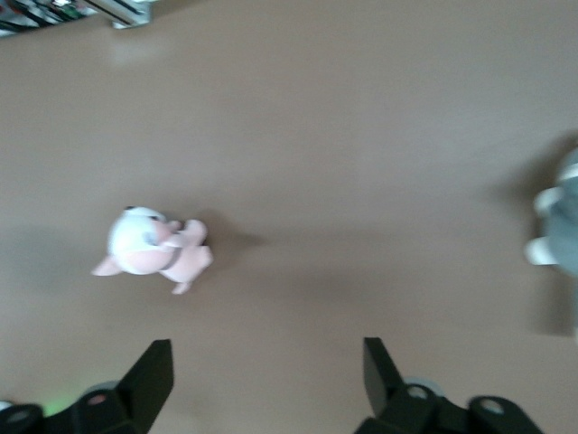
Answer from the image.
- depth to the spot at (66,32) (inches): 29.8
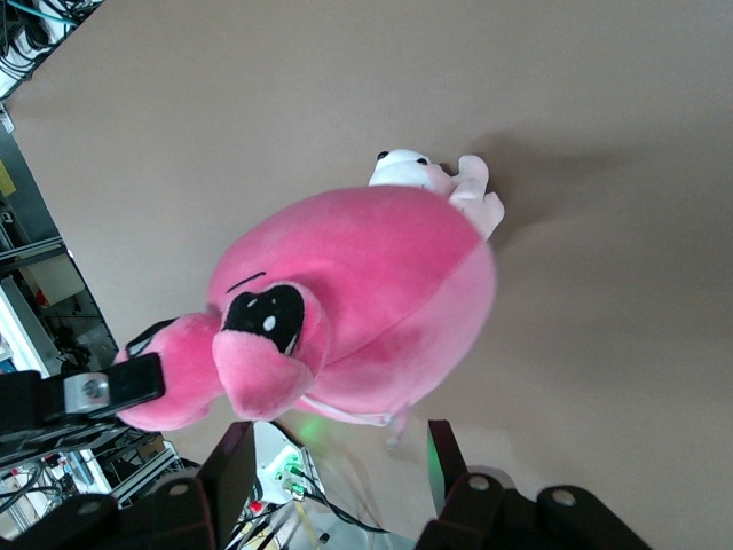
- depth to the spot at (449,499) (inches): 4.2
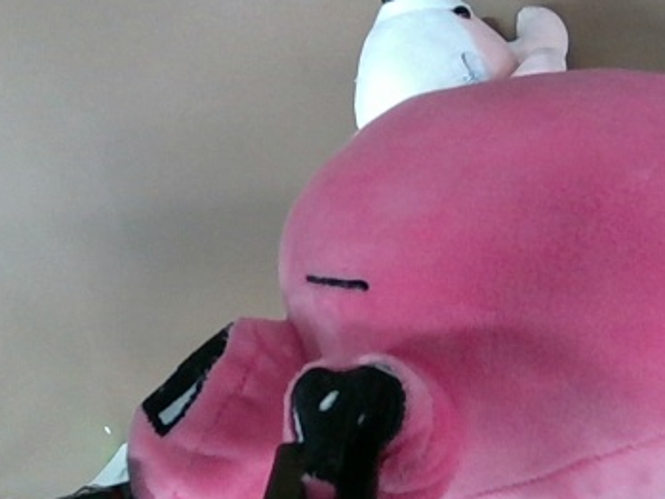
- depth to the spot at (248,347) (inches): 7.4
